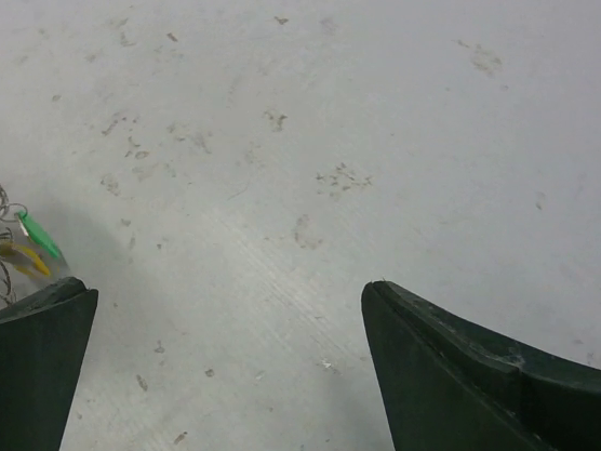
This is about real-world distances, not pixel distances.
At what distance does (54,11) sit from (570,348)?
479 mm

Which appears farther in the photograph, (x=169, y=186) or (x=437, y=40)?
(x=437, y=40)

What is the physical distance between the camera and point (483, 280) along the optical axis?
0.313 metres

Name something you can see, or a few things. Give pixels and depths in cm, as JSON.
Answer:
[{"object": "yellow-headed key", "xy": [26, 257], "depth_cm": 25.8}]

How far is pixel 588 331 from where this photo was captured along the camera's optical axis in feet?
0.991

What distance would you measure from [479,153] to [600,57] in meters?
0.119

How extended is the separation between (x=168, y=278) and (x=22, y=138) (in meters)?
0.178

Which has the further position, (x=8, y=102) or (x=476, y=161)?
(x=8, y=102)

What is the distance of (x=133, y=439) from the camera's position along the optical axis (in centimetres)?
27.9

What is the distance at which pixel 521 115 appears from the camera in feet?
1.163

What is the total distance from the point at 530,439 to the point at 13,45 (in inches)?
18.56

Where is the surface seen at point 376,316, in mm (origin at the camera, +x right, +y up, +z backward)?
(22, -27, -142)

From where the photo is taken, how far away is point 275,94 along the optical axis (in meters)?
0.365

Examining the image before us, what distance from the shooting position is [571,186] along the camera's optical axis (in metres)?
0.335

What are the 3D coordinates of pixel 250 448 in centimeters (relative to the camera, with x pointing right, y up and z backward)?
(-3.0, -13.4, -27.8)

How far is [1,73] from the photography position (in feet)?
1.247

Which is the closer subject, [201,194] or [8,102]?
[201,194]

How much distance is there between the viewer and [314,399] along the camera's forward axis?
288mm
